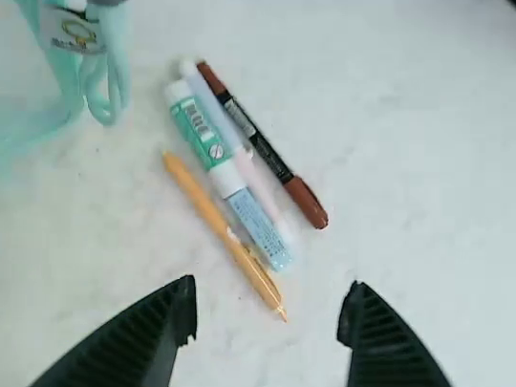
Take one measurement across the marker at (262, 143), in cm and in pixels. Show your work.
Real size ≈ 14.8 cm
Endpoints: (201, 61), (325, 226)
Size in pixels = sqrt((325 - 201)^2 + (226 - 61)^2) = 206 px
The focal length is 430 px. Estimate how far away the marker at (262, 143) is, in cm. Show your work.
Distance from the camera = focal length * real size / size in pixels = 430 * 14.8 / 206 = 30.9 cm
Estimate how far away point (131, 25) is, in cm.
30.1
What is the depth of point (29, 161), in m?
0.28
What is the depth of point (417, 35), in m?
0.34
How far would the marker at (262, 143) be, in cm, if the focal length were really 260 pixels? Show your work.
Distance from the camera = focal length * real size / size in pixels = 260 * 14.8 / 206 = 18.7 cm
